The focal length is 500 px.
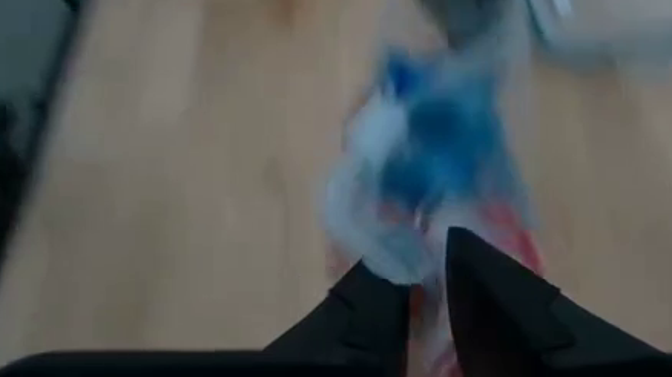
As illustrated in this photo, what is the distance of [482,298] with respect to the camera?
0.077m

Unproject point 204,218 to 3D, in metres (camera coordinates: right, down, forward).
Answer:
(-0.092, 0.021, 0.365)

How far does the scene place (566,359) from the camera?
0.180 feet

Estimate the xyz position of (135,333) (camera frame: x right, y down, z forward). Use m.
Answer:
(-0.128, 0.093, 0.337)

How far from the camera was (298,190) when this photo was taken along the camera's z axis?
0.360 metres

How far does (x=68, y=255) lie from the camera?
0.374 meters

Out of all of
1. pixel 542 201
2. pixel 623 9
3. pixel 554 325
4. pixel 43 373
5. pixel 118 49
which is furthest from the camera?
pixel 118 49

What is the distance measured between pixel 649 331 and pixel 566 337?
0.269 meters

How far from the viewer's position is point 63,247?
1.238 feet

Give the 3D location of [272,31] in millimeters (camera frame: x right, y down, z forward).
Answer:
(-55, -137, 434)

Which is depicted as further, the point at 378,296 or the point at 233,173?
the point at 233,173

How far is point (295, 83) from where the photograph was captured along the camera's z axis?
40.3 cm

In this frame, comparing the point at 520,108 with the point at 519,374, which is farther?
the point at 520,108

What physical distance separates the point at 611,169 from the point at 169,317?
1.009 ft

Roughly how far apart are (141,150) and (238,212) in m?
0.104

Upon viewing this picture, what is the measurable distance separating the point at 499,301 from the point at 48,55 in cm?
51.2

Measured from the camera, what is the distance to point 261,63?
1.374ft

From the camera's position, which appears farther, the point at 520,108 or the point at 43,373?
the point at 520,108

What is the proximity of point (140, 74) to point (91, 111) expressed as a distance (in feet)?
0.165

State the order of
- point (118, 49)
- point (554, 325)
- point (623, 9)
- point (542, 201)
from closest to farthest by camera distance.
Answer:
1. point (554, 325)
2. point (542, 201)
3. point (623, 9)
4. point (118, 49)

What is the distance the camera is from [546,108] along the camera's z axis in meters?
0.347

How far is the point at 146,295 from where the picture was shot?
13.68 inches

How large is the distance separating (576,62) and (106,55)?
0.400 metres
